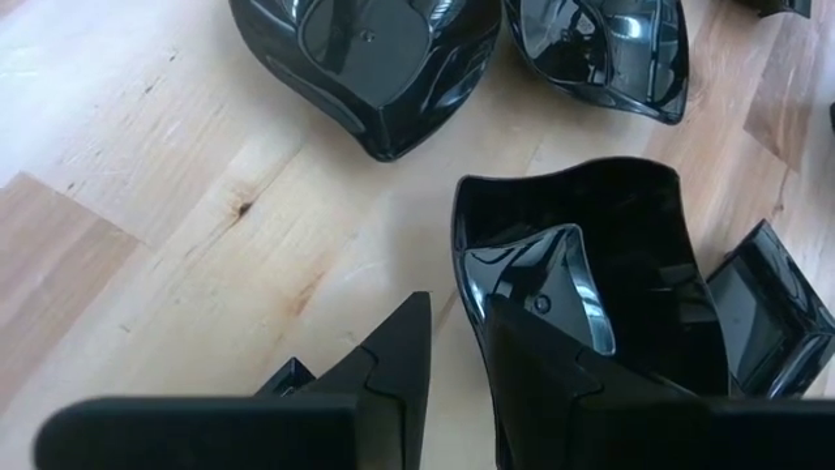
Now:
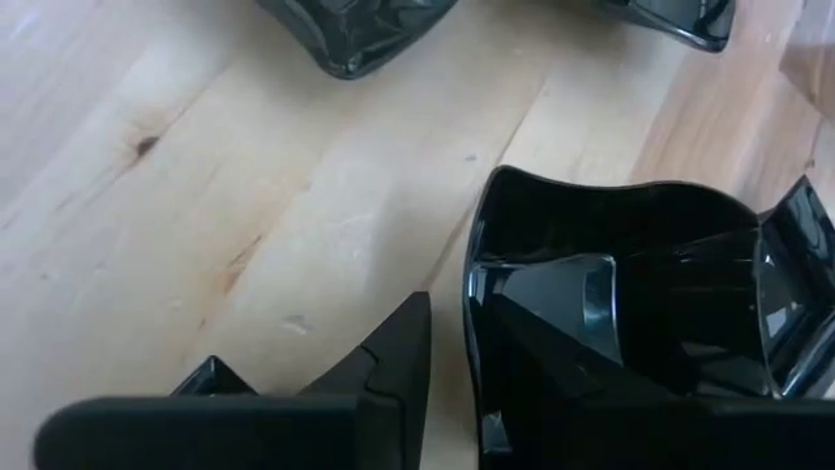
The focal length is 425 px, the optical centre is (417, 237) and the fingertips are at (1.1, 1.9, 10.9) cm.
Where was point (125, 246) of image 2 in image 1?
[229, 280]
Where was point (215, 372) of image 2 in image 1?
[295, 370]
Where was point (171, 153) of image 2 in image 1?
[261, 214]
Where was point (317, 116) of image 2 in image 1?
[363, 186]
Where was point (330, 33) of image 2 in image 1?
[373, 127]
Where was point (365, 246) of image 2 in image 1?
[398, 279]
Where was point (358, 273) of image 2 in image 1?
[392, 300]
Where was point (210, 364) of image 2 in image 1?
[291, 364]
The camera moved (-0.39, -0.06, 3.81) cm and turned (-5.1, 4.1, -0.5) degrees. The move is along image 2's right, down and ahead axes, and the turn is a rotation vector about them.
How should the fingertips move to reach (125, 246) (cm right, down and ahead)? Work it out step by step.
Same point in image 1: (229, 280)
Lens distortion: small
With the camera's turn undone = (229, 280) rotated by (5.1, -4.1, 0.5) degrees = (192, 241)
Disparity in x = 192 − 125 = 67 px
Pixels from centre = 192 − 417 = -225 px
Depth = (focal length × move right − pixels from centre × move ahead) ÷ disparity = (425 × (-0.39) − (-225) × 3.81) ÷ 67 = (-165.75 − (-857.25)) ÷ 67 = 691.5 ÷ 67 = 10.3 cm
Right of the camera = (x − centre x) × depth ÷ focal length = (125 − 417) × 10.3 ÷ 425 = -7.1 cm
Down from the camera = (y − centre y) × depth ÷ focal length = (246 − 237) × 10.3 ÷ 425 = 0.2 cm
Offset = (right, down, depth) − fingertips = (-7.1, 0.2, 10.3) − (1.1, 1.9, 10.9) = (-8.2, -1.7, -0.6) cm
Between the fingers? no
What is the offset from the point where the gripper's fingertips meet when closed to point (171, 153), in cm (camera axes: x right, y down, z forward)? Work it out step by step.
Same point in image 1: (261, 214)
Lens distortion: small
With the camera's turn undone = (261, 214) rotated by (5.1, -4.1, 0.5) degrees = (224, 173)
Disparity in x = 224 − 171 = 53 px
Pixels from centre = 224 − 417 = -193 px
Depth = (focal length × move right − pixels from centre × move ahead) ÷ disparity = (425 × (-0.39) − (-193) × 3.81) ÷ 53 = (-165.75 − (-735.33)) ÷ 53 = 569.58 ÷ 53 = 10.7 cm
Right of the camera = (x − centre x) × depth ÷ focal length = (171 − 417) × 10.7 ÷ 425 = -6.2 cm
Down from the camera = (y − centre y) × depth ÷ focal length = (153 − 237) × 10.7 ÷ 425 = -2.1 cm
Offset = (right, down, depth) − fingertips = (-6.2, -2.1, 10.7) − (1.1, 1.9, 10.9) = (-7.3, -4.0, -0.2) cm
Between the fingers? no
